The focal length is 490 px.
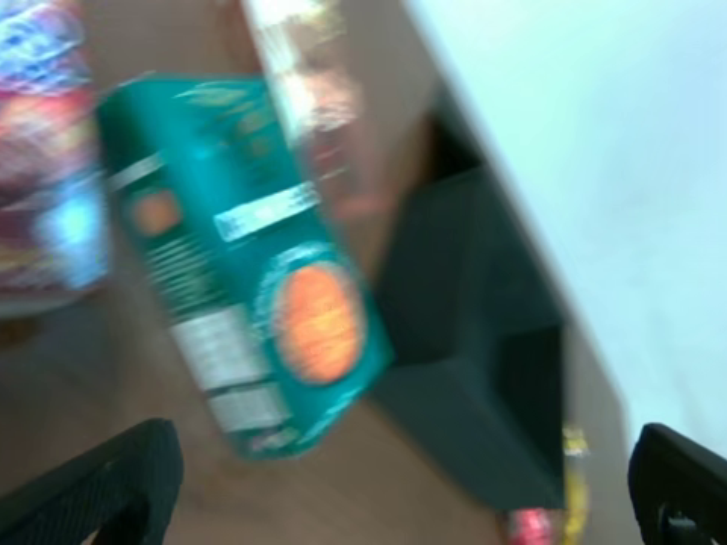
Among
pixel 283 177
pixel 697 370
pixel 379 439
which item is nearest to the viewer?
pixel 283 177

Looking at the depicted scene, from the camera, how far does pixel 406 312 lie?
0.985 feet

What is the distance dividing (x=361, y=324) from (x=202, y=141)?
121 millimetres

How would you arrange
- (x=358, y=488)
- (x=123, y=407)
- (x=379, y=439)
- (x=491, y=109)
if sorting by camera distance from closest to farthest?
(x=123, y=407)
(x=358, y=488)
(x=379, y=439)
(x=491, y=109)

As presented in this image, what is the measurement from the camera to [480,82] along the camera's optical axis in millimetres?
611

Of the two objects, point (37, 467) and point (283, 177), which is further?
point (283, 177)

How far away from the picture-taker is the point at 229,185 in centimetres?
21.2

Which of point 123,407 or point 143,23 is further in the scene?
point 143,23

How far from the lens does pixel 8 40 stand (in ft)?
0.507

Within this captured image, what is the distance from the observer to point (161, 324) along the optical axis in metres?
0.218

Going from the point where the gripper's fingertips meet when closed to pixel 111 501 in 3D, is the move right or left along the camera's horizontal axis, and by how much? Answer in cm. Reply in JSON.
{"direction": "left", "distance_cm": 4.5}

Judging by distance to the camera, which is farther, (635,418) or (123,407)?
(635,418)

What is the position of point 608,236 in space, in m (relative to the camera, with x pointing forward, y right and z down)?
(0.742, 0.383, -0.056)

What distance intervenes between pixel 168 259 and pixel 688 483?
0.193 meters

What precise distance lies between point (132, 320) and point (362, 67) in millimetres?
306

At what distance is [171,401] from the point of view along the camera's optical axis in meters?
0.213

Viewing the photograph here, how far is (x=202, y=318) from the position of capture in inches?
8.31

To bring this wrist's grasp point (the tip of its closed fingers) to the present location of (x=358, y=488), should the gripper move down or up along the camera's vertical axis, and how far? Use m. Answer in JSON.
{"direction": "down", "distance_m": 0.096}

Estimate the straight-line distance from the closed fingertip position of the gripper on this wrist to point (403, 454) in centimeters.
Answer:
26.7

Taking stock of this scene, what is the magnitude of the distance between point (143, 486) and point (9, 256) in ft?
0.295

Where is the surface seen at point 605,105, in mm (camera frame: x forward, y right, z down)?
(601, 307, -213)

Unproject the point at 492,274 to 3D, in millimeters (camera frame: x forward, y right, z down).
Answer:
(443, 119, 2)

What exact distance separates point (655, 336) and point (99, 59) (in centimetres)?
94.2

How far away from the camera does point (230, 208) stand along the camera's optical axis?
210 mm

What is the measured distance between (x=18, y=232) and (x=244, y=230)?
83 mm

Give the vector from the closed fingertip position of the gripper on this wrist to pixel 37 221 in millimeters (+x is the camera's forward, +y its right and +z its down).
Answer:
(54, -100, -48)

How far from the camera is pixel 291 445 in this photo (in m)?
0.213
